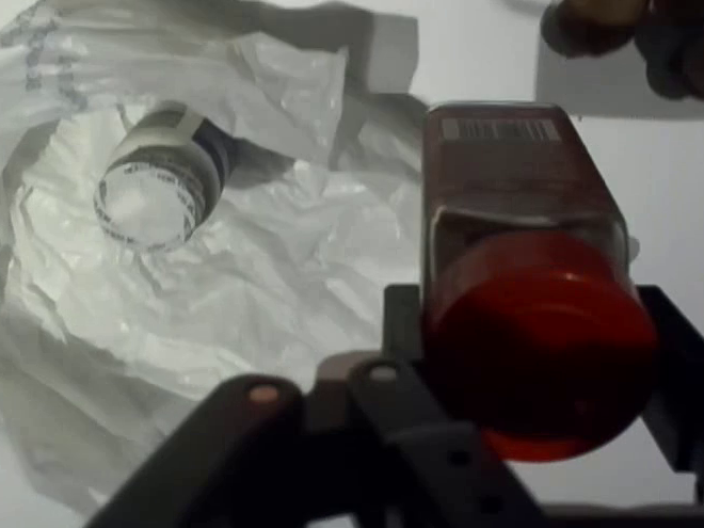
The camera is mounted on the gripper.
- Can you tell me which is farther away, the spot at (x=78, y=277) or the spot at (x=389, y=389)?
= spot at (x=78, y=277)
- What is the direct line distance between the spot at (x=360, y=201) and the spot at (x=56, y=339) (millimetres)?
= 197
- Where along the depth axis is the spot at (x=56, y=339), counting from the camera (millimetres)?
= 445
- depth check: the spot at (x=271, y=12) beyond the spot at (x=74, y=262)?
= nope
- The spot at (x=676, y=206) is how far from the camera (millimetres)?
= 371
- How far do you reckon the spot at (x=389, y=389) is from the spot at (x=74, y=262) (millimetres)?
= 333
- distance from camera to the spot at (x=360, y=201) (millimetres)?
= 372
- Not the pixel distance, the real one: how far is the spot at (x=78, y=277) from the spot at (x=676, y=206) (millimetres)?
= 308
